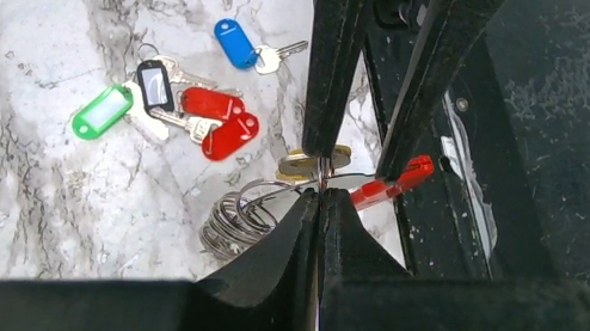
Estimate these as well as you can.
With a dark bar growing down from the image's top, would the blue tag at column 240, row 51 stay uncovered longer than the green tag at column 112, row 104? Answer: No.
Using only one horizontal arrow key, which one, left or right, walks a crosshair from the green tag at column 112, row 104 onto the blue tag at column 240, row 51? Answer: Right.
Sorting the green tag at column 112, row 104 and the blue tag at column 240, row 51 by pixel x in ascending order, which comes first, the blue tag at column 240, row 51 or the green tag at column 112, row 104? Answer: The green tag.
